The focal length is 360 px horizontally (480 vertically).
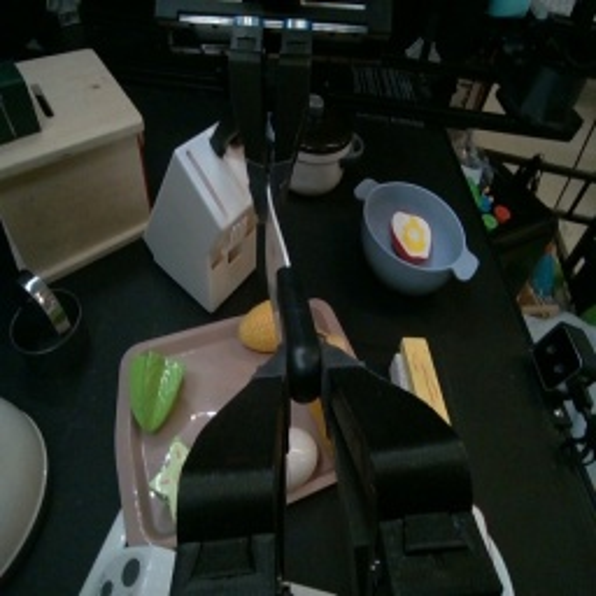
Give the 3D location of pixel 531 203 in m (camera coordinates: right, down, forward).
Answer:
(0.502, -0.152, 0.750)

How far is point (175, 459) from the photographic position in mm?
264

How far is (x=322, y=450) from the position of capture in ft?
0.998

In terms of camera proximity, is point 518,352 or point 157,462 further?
point 518,352

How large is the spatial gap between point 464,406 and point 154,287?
0.323 metres

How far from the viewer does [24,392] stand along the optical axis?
0.309 meters

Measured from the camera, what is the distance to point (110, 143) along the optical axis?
34.3 centimetres

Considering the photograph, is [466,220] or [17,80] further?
[466,220]

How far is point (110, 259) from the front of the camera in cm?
39.4

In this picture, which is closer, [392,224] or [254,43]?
[254,43]

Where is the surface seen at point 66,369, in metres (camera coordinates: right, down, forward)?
(-0.200, 0.045, 0.319)

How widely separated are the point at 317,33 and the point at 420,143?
0.439 m

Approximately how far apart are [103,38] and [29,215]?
17.69 inches

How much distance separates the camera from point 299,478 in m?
0.272

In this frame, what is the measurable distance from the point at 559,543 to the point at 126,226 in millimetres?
463

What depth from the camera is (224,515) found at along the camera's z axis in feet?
0.230

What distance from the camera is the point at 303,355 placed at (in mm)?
125
